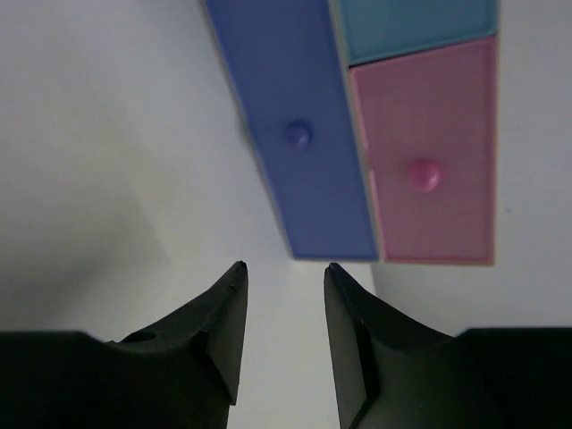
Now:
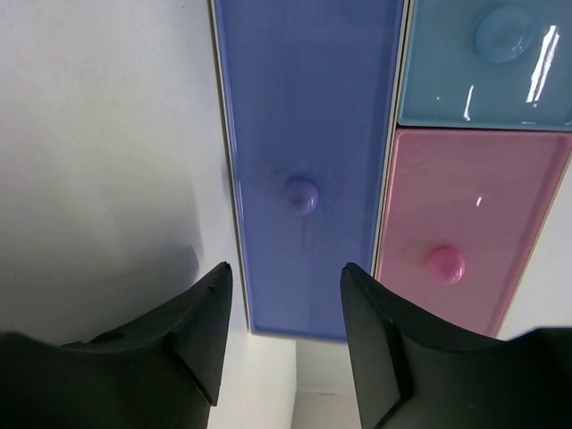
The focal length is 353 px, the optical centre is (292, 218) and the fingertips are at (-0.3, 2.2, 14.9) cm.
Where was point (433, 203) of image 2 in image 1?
[398, 124]
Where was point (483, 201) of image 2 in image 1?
[439, 112]
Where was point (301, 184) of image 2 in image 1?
[295, 128]
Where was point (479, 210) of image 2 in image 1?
[439, 121]
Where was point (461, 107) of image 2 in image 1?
[394, 37]
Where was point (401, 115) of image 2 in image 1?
[350, 56]
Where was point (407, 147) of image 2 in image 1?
[363, 82]
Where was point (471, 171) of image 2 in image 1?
[420, 89]
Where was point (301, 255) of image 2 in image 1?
[316, 185]
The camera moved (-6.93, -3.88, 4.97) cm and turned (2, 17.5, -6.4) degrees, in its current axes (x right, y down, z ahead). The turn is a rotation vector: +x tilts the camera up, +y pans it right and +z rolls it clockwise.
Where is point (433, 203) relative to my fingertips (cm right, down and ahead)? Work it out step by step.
Match in image 1: (398, 124)
Lens distortion: small
Corrected for the turn = (398, 124) rotated by (-2, -17.5, 6.4) degrees = (295, 147)
Shift in x = 295 − 433 = -138 px
Pixels from centre = 295 − 292 = 3 px
Depth = (focal length × move right − pixels from centre × move ahead) / shift = (353 × (-6.93) − 3 × 4.97) / (-138) = (-2446.29 − 14.91) / (-138) = -2461.2 / (-138) = 17.8 cm
Right of the camera = (x − centre x) × depth / focal length = (433 − 292) × 17.8 / 353 = 7.1 cm
Down from the camera = (y − centre y) × depth / focal length = (203 − 218) × 17.8 / 353 = -0.8 cm
Offset = (right, down, depth) − fingertips = (7.1, -0.8, 17.8) − (-0.3, 2.2, 14.9) = (7.4, -3.0, 2.9) cm
Is that point where the fingertips would close? no
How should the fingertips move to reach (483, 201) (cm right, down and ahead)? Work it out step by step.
Match in image 1: (439, 112)
Lens distortion: small
Corrected for the turn = (439, 112) rotated by (-2, -17.5, 6.4) degrees = (332, 143)
Shift in x = 332 − 483 = -151 px
Pixels from centre = 332 − 292 = 40 px
Depth = (focal length × move right − pixels from centre × move ahead) / shift = (353 × (-6.93) − 40 × 4.97) / (-151) = (-2446.29 − 198.8) / (-151) = -2645.09 / (-151) = 17.5 cm
Right of the camera = (x − centre x) × depth / focal length = (483 − 292) × 17.5 / 353 = 9.5 cm
Down from the camera = (y − centre y) × depth / focal length = (201 − 218) × 17.5 / 353 = -0.8 cm
Offset = (right, down, depth) − fingertips = (9.5, -0.8, 17.5) − (-0.3, 2.2, 14.9) = (9.8, -3.0, 2.6) cm
Is that point where the fingertips would close? no
